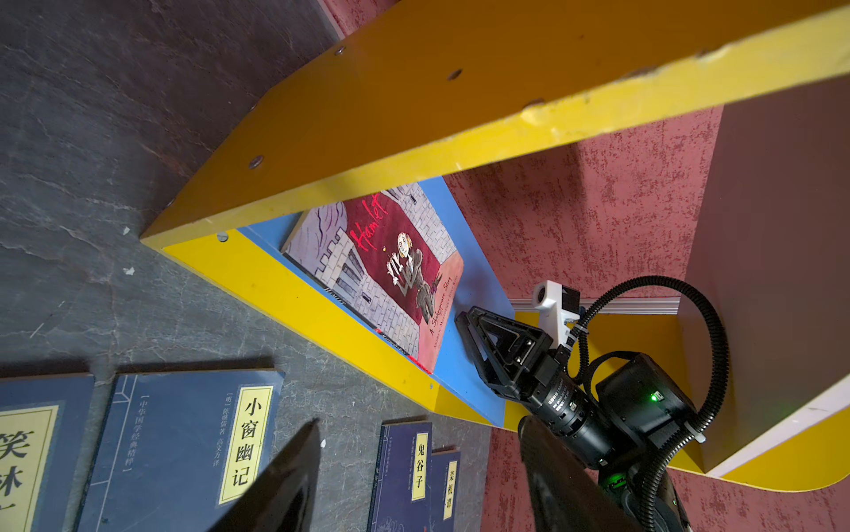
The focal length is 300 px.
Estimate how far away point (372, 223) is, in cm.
24.4
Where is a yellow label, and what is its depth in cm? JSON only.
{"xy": [255, 396], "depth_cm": 29.3}
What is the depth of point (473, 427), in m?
0.743
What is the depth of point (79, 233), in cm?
21.3
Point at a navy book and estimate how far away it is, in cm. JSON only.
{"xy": [187, 438], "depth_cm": 24.9}
